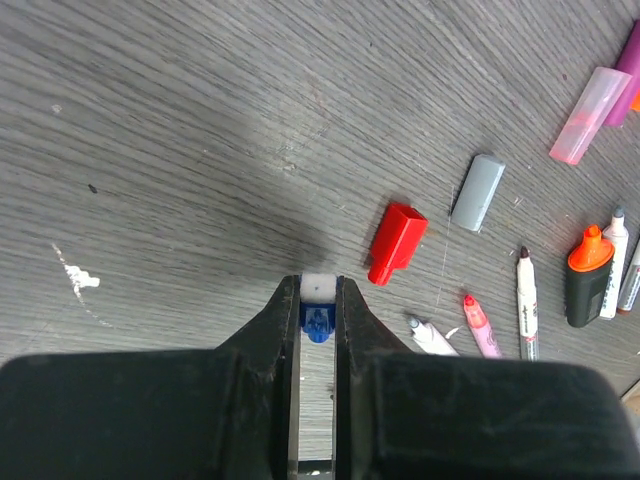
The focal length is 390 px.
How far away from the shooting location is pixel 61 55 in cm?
9.2

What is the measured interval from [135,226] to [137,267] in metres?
0.016

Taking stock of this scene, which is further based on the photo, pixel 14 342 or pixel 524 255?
pixel 524 255

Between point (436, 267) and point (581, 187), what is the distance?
0.090m

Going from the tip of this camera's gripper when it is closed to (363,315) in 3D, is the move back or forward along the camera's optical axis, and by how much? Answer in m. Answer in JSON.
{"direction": "back", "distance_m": 0.046}

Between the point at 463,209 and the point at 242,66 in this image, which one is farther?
the point at 463,209

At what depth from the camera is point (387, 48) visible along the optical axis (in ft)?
0.400

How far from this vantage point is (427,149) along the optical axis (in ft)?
0.488

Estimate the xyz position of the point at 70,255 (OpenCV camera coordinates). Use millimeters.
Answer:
(-76, 4, 118)

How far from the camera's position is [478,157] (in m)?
0.157

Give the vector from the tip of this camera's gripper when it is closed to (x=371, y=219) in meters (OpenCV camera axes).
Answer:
(0.023, -0.026, 0.007)

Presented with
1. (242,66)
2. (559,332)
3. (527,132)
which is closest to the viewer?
(242,66)

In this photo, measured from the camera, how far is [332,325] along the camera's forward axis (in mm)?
130

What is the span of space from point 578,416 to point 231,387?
0.107 ft

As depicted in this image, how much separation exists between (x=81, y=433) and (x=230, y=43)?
101 millimetres

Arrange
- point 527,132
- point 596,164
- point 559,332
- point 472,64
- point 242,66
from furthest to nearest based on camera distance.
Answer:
point 559,332 > point 596,164 > point 527,132 > point 472,64 > point 242,66

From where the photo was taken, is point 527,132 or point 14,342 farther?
point 527,132

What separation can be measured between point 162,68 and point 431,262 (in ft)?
0.451

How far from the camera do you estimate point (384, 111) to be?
0.133 m

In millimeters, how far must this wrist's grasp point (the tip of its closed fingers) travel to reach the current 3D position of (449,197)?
70

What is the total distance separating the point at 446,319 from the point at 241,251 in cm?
13.1

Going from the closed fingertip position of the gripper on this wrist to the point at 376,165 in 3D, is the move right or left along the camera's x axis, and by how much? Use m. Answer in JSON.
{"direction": "right", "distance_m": 0.023}

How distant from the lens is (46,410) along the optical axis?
3.1 cm

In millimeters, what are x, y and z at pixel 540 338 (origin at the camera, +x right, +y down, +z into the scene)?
(158, 69, 279)

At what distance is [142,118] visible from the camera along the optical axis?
0.106m

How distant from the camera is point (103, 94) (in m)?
0.099

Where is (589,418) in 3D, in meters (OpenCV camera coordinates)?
(0.022, 0.014, 0.031)
